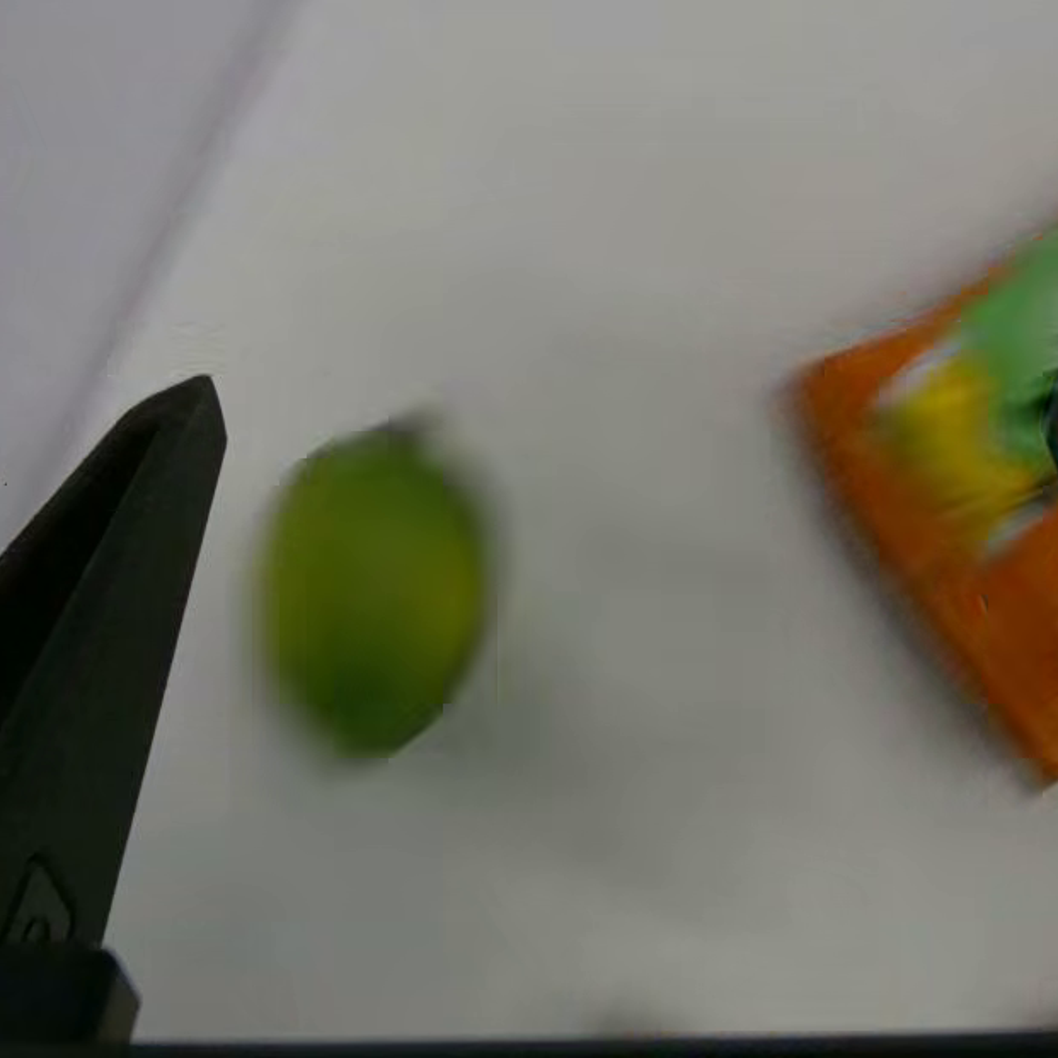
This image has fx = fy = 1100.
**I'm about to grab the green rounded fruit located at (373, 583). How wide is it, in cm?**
5.7 centimetres

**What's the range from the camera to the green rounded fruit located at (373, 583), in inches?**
10.7 inches

